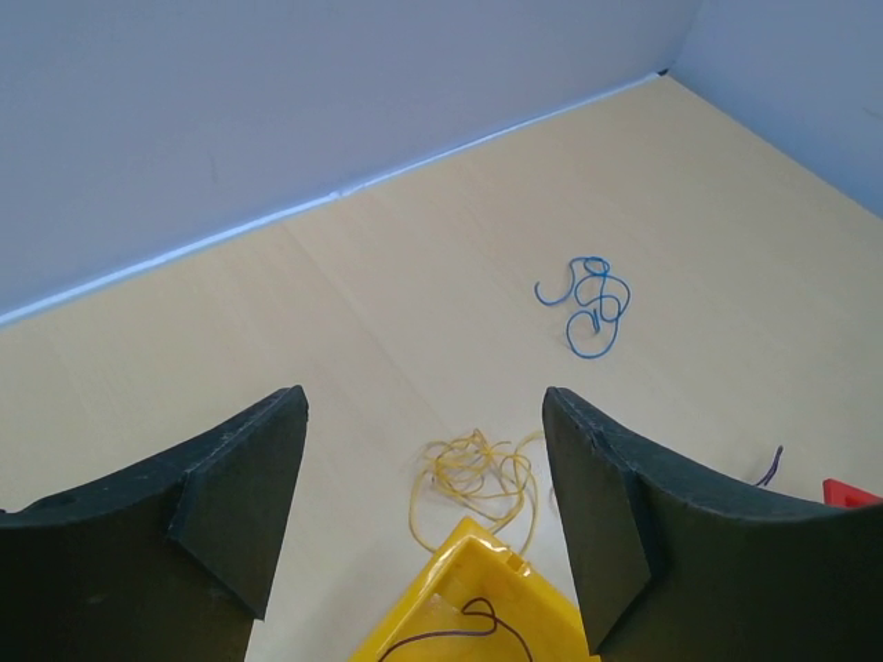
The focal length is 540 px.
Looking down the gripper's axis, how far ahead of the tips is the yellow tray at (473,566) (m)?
0.009
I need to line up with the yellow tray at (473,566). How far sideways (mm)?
right by 22
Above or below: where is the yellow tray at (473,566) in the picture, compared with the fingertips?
below
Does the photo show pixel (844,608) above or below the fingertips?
below
